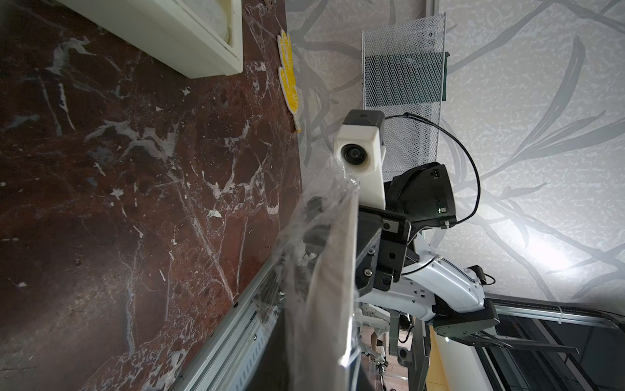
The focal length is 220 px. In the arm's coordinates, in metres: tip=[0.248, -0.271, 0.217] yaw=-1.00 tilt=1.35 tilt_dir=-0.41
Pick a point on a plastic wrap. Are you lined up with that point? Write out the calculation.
Plastic wrap: at (328, 338)
Spot straight below the gripper: (22, 283)
Error right in the picture ≈ -0.035 m, after correcting for the viewing angle (in raw pixels, the point is right of the landing spot)
Error up in the picture ≈ 0.010 m, after correcting for the viewing angle (in raw pixels, the point is below the landing spot)
Picture right, in the arm's axes = (cos(yaw), sin(yaw)) = (cos(-1.00), sin(-1.00)) = (0.540, -0.841)
Picture up, in the arm's axes = (-sin(yaw), cos(yaw)) = (0.841, 0.540)
Move = error right × picture right + error up × picture up = -0.035 × (0.540, -0.841) + 0.010 × (0.841, 0.540) = (-0.010, 0.035) m
New position = tip + move = (0.248, -0.271) + (-0.010, 0.035) = (0.238, -0.236) m
Length of the move = √((-0.010)² + 0.035²) = 0.036 m
Lined up (within 0.02 m)? 0.036 ≥ 0.02, so no
